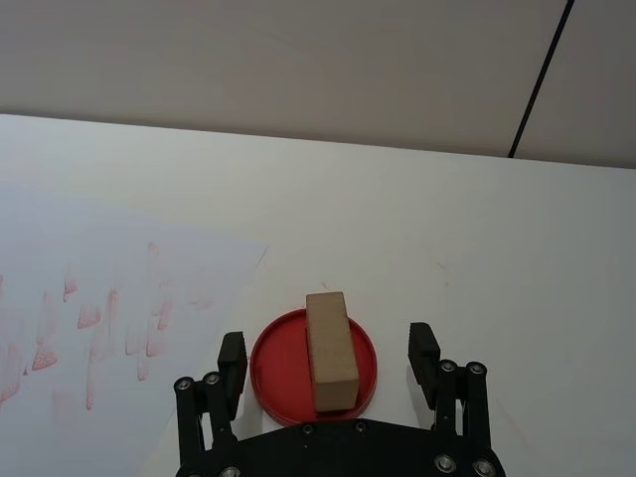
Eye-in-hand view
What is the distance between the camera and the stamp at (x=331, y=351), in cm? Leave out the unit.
17.6
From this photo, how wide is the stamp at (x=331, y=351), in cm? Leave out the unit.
2.0
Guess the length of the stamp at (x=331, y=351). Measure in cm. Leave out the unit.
5.6
